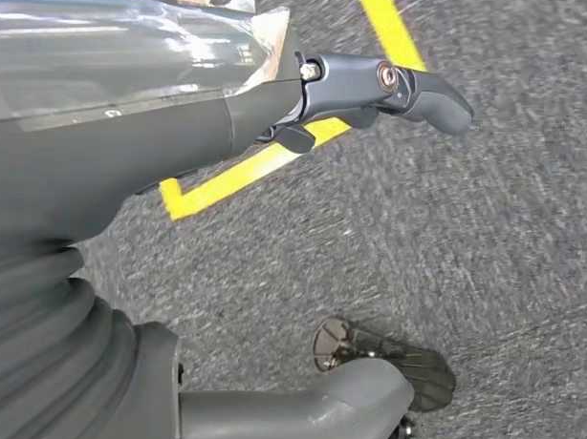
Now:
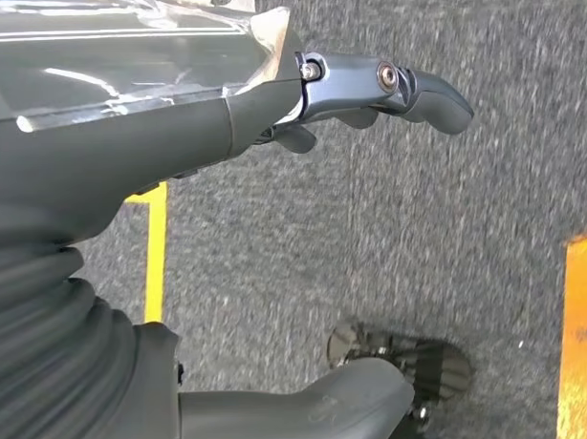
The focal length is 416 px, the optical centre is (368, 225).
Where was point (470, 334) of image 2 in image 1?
[458, 347]
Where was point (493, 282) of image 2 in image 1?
[484, 297]
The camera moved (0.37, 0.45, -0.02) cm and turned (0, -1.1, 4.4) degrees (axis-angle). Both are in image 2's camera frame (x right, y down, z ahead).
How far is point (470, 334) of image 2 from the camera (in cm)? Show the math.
Same point in image 1: (458, 347)
Lens distortion: small
Without the rotation = (458, 347) rotated by (0, 1.1, -4.4) degrees = (476, 340)
Shift in x = 476 - 470 = 6 px, too small to triangulate
Estimated depth ≈ 34.0 cm
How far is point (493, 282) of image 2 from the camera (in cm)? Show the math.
Same point in image 1: (484, 297)
Lens distortion: small
Without the rotation = (484, 297) rotated by (0, 1.1, -4.4) degrees = (498, 288)
Shift in y = 288 - 282 = 6 px, too small to triangulate
Estimated depth ≈ 33.2 cm
